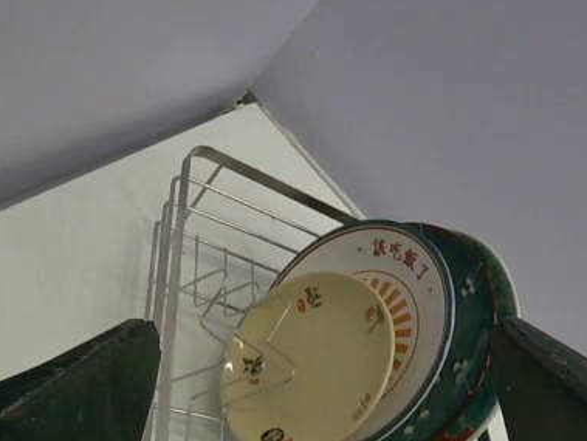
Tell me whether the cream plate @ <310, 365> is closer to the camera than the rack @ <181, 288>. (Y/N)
Y
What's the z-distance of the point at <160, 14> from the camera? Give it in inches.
19.2
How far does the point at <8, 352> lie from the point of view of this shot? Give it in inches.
16.6
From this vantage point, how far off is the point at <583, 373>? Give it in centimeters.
9.9
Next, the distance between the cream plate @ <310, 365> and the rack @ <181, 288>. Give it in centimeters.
14.8
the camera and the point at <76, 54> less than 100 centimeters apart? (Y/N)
Y
